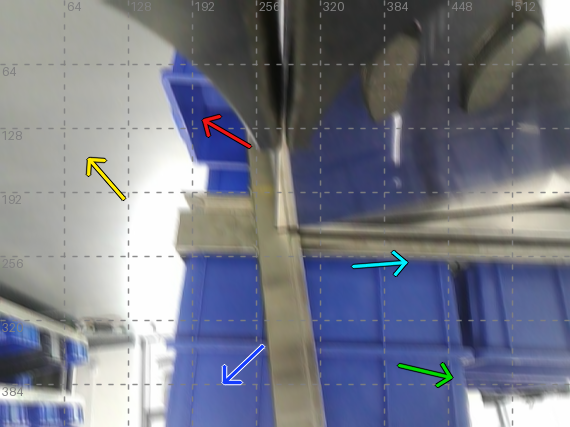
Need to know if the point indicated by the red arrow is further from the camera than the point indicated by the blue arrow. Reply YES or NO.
YES
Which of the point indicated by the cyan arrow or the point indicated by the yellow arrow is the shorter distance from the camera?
The point indicated by the cyan arrow
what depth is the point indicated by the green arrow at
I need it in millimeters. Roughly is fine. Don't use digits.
Six hundred seventy-seven millimetres
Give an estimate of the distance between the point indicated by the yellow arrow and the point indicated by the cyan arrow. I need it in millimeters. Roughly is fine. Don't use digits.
One thousand eight hundred fifty-five millimetres
